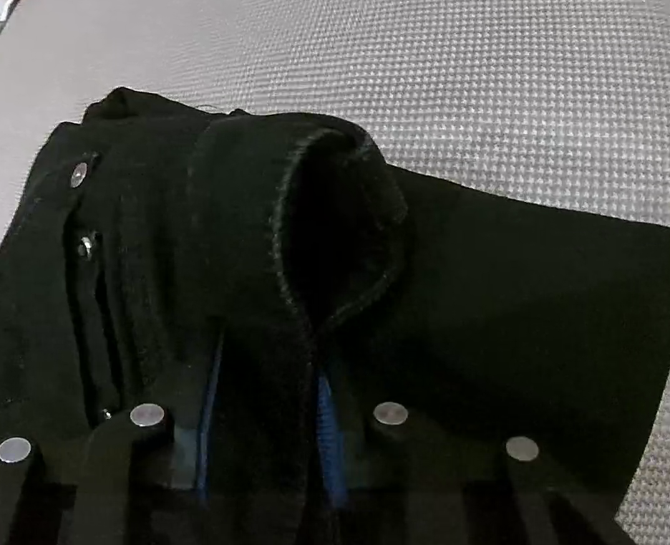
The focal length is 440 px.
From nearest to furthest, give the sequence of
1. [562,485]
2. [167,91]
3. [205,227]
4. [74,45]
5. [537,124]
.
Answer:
[562,485], [205,227], [537,124], [167,91], [74,45]

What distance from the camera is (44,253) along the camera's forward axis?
13.6cm

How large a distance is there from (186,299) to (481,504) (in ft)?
0.29

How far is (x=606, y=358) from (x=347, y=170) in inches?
3.40

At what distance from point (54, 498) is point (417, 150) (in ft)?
0.46

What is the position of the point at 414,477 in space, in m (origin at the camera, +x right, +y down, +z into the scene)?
(0.014, 0.034, 0.068)

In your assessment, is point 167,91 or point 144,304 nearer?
point 144,304

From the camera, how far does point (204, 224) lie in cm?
10.7

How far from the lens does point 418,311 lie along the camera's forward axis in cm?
12.3

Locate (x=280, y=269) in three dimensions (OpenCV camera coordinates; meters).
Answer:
(-0.012, -0.001, 0.098)

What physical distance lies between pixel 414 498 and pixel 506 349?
0.06m

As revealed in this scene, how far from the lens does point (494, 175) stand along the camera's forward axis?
132 mm

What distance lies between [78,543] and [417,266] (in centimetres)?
10.7

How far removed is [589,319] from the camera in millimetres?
106

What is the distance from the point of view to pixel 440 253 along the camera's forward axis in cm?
12.6

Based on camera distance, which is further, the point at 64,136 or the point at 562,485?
the point at 64,136

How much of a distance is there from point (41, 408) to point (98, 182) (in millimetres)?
86

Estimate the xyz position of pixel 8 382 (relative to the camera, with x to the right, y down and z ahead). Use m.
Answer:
(-0.123, 0.048, 0.134)

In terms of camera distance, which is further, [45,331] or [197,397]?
[45,331]

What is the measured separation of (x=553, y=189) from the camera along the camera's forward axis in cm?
12.4

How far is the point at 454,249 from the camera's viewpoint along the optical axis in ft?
0.41

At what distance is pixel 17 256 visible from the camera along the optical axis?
0.14 meters

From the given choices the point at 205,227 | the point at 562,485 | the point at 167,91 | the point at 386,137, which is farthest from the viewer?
the point at 167,91
